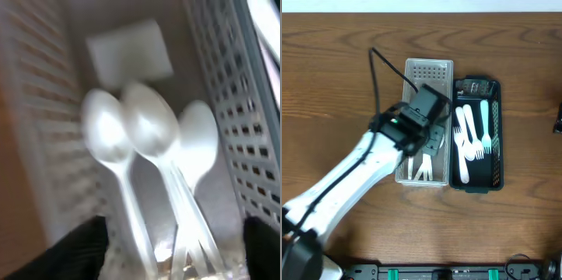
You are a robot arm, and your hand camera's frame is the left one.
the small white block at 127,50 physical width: 2.4in.
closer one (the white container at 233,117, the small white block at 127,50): The white container.
